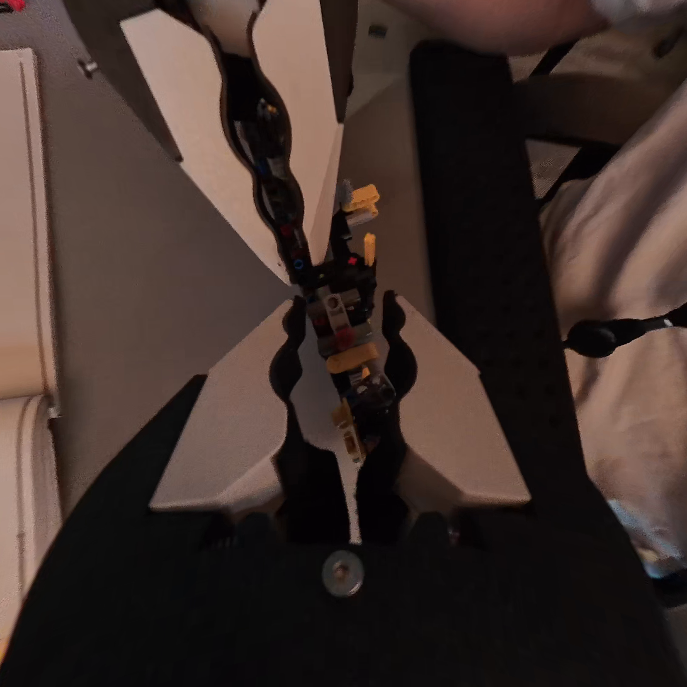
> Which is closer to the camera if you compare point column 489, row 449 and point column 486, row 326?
Point column 489, row 449.
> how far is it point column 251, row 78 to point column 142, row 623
0.185 metres.
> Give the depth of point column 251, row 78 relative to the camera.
0.146 metres.
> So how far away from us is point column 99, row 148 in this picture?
0.246 metres.
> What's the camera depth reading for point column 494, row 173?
0.280 metres.
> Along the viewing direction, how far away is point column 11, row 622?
0.178 metres.
